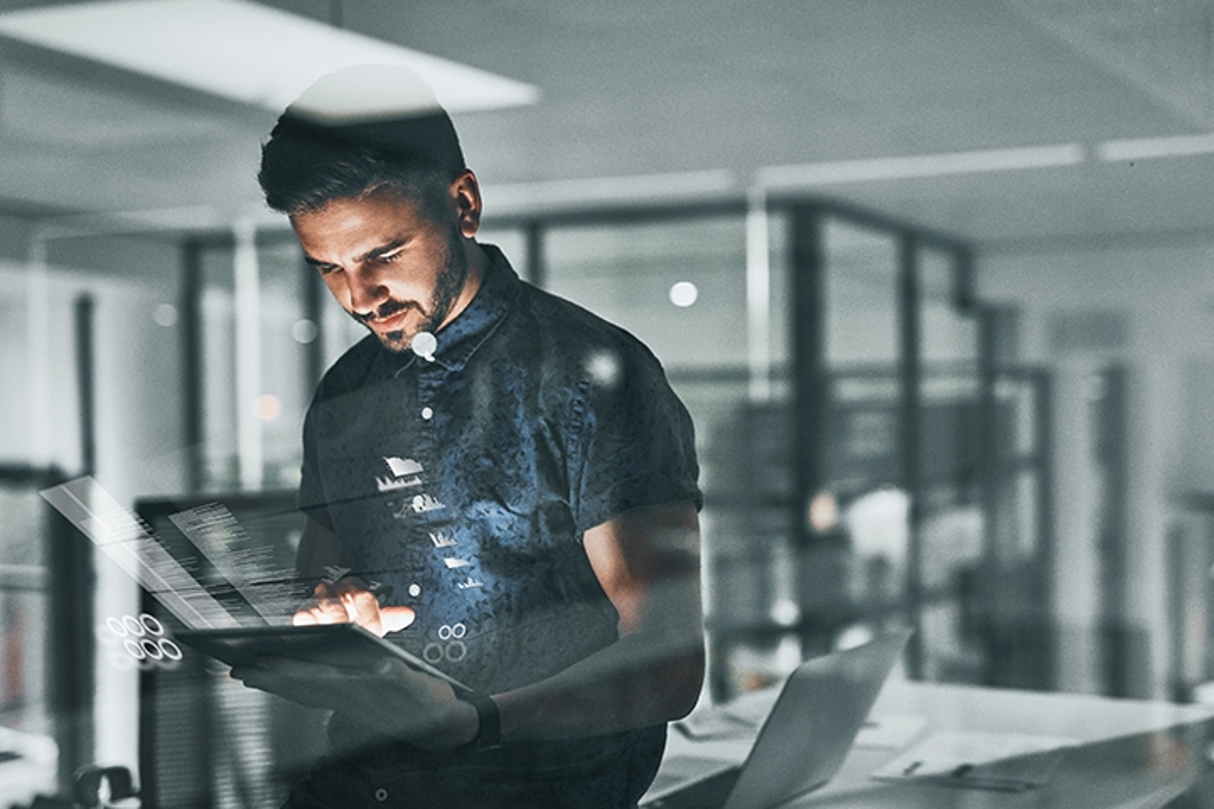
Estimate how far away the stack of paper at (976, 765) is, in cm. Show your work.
Edges: (872, 776), (1079, 740)
Actual size ≈ 27.4 cm
Apparent size = sqrt((1079 - 872)^2 + (776 - 740)^2) = 210 px
Focal length ≈ 1270 px
Depth = focal length * actual size / apparent size = 1270 * 27.4 / 210 = 165.7 cm
